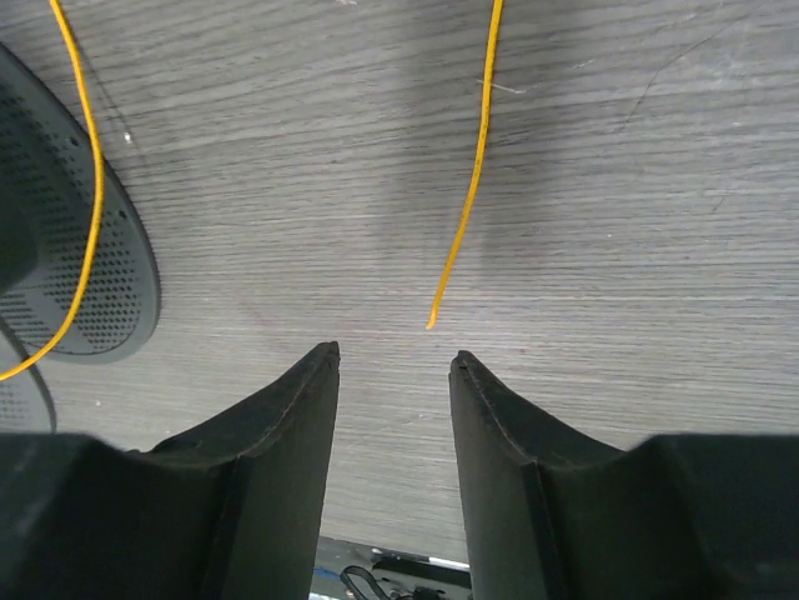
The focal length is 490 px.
Operator: How far do I need to slide sideways to line up with the dark grey perforated spool at [45, 149] (m)?
Robot: left by 0.133m
Operator: After a 0.04m push forward along its pointing axis, is the end effector still shy of the dark grey perforated spool at [45, 149]? (yes/no)
Robot: yes
